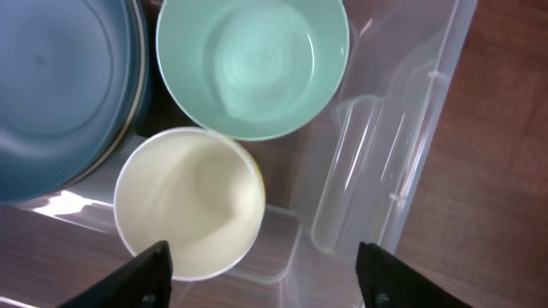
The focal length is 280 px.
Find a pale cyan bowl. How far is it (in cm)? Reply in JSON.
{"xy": [252, 54], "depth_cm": 22.0}
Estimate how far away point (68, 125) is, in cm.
21.3
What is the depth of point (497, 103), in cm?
23.8
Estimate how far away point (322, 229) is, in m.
0.249
